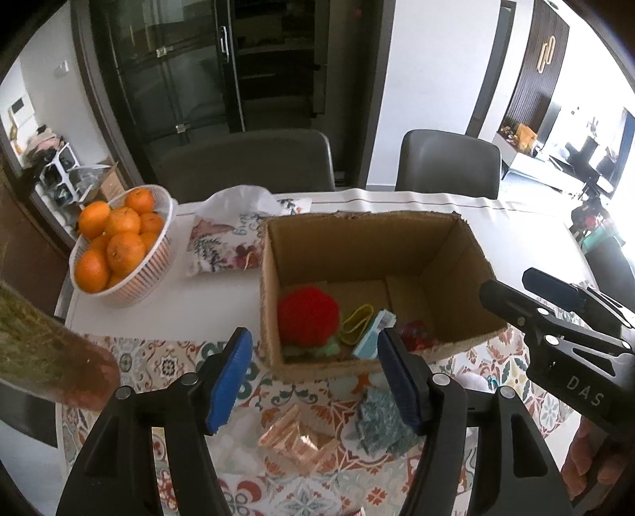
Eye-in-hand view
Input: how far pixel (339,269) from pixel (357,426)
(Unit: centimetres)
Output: 20.2 cm
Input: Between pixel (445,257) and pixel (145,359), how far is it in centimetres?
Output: 46.7 cm
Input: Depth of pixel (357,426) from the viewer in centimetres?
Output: 23.1 cm
